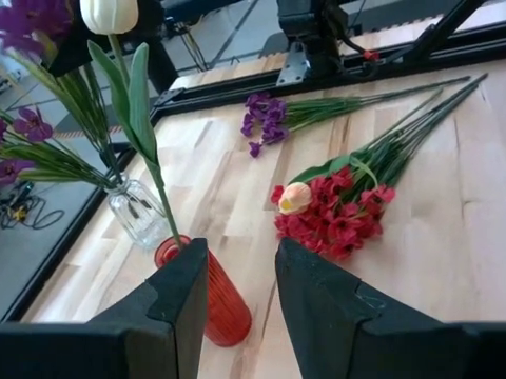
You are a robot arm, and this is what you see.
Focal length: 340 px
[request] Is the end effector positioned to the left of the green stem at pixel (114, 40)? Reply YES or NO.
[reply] NO
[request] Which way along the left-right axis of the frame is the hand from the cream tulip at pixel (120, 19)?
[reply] right
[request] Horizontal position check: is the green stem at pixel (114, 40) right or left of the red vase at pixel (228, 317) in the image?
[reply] left
